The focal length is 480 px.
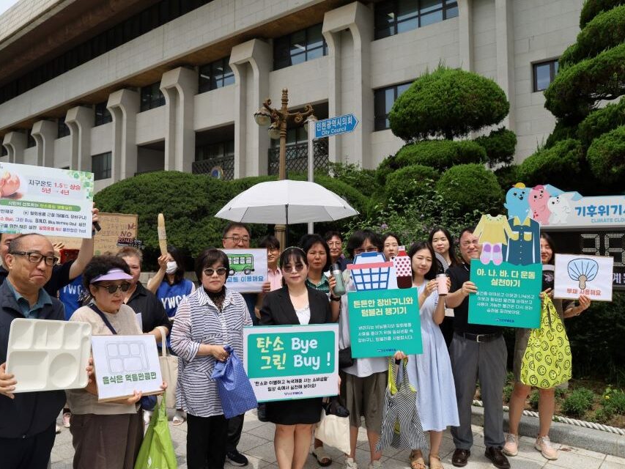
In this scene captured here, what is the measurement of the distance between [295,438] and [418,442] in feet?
3.45

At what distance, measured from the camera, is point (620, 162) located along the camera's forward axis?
24.0 feet

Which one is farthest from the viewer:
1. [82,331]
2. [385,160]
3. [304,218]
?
[385,160]

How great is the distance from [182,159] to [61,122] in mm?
15817

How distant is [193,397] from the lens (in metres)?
3.67

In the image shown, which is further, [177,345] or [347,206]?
[347,206]

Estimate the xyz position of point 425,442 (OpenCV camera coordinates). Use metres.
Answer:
(0.97, 1.79, 4.17)

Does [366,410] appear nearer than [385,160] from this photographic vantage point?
Yes

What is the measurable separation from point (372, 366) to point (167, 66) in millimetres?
26079

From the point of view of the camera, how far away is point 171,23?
2551 cm

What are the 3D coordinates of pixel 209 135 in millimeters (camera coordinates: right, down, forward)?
(-5909, -5634, 27456)

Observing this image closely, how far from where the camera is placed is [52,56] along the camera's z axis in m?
34.3

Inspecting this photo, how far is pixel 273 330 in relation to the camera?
3774mm

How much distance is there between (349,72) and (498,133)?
1044 centimetres

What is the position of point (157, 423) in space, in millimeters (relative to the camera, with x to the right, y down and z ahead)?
(-1010, 1226, 3118)

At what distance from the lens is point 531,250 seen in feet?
14.5

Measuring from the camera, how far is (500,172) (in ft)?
37.0

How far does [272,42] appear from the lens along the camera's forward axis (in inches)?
924

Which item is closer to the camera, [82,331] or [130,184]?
[82,331]

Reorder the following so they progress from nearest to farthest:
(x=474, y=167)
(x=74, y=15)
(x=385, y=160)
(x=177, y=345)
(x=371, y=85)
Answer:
1. (x=177, y=345)
2. (x=474, y=167)
3. (x=385, y=160)
4. (x=371, y=85)
5. (x=74, y=15)

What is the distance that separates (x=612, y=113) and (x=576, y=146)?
78 cm

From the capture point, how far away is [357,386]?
432 centimetres

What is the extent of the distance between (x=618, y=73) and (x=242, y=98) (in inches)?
721
